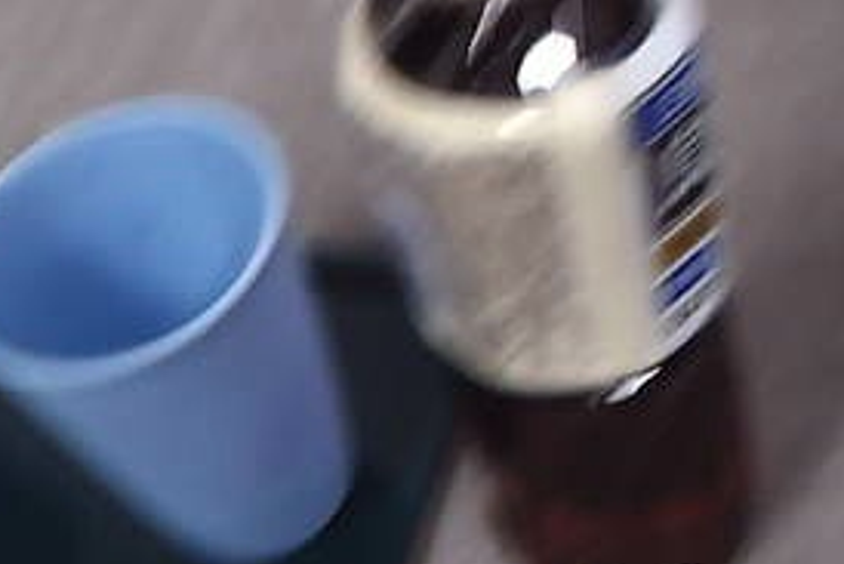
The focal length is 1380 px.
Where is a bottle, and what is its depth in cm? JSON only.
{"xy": [519, 57], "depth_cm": 21.3}
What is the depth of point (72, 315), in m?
0.36
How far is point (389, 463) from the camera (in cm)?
38.1
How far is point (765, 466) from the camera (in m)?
0.36
